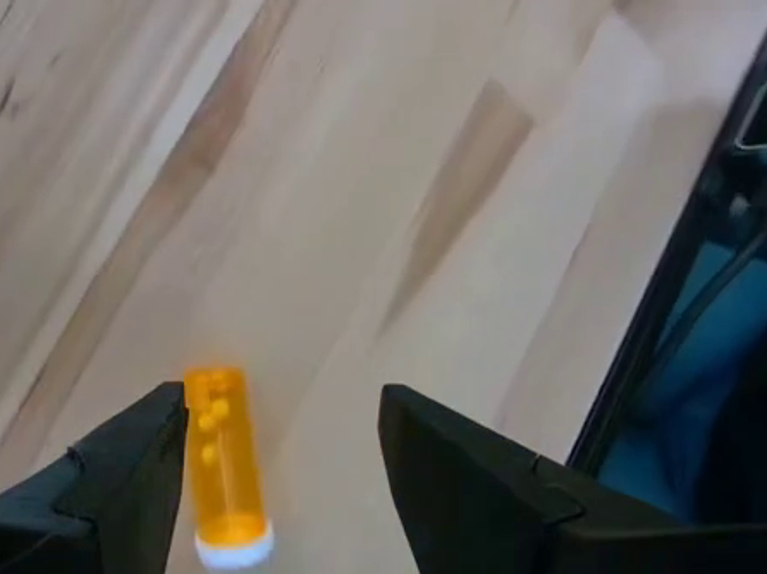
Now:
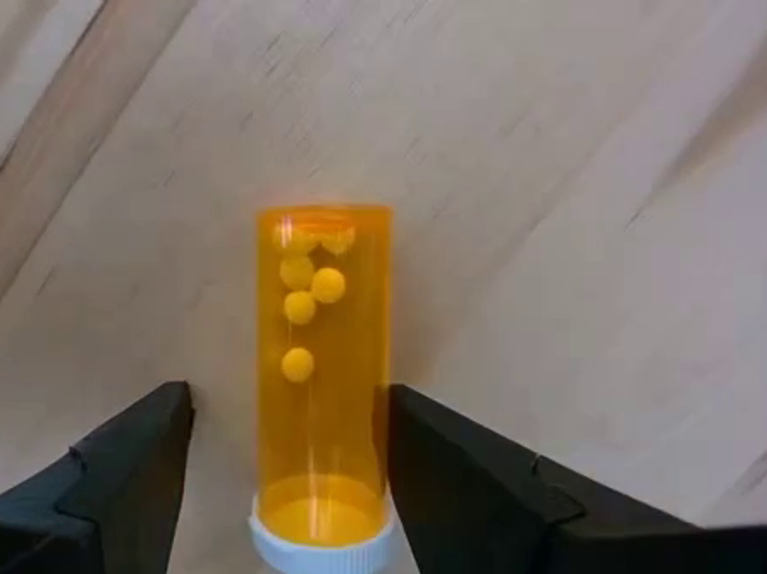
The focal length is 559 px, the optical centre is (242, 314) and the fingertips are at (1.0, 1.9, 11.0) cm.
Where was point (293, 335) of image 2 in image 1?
[204, 439]
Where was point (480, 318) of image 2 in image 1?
[298, 425]
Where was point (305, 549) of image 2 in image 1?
[222, 548]
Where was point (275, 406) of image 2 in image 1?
[199, 486]
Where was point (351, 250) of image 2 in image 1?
[228, 390]
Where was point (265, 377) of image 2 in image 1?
[193, 464]
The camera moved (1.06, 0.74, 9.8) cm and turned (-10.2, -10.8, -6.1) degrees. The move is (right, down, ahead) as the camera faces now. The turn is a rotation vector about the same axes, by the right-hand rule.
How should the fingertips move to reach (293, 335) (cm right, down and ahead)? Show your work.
Match in image 1: (204, 439)
Lens distortion: small
Corrected for the turn = (204, 439) rotated by (10.2, 10.8, 6.1) degrees = (302, 339)
Parallax in x = 302 - 293 = 9 px, too small to triangulate
Depth ~ 9.6 cm
Right of the camera = (x - centre x) * depth / focal length = (293 - 242) * 9.6 / 559 = 0.9 cm
Down from the camera = (y - centre y) * depth / focal length = (335 - 314) * 9.6 / 559 = 0.4 cm
Offset = (right, down, depth) - fingertips = (0.9, 0.4, 9.6) - (1.0, 1.9, 11.0) = (-0.1, -1.5, -1.4) cm
Is that point where the fingertips would close? no
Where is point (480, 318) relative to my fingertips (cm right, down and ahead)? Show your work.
Match in image 1: (298, 425)
Lens distortion: small
Corrected for the turn = (298, 425) rotated by (10.2, 10.8, 6.1) degrees = (398, 337)
Parallax in x = 398 - 480 = -82 px
Pixels from centre = 398 - 242 = 156 px
Depth = (focal length * move right - pixels from centre * move ahead) / parallax = (559 * 1.06 - 156 * 9.8) / (-82) = (592.54 - 1528.8) / (-82) = -936.26 / (-82) = 11.4 cm
Right of the camera = (x - centre x) * depth / focal length = (480 - 242) * 11.4 / 559 = 4.9 cm
Down from the camera = (y - centre y) * depth / focal length = (318 - 314) * 11.4 / 559 = 0.1 cm
Offset = (right, down, depth) - fingertips = (4.9, 0.1, 11.4) - (1.0, 1.9, 11.0) = (3.9, -1.8, 0.4) cm
Is that point where the fingertips would close? maybe
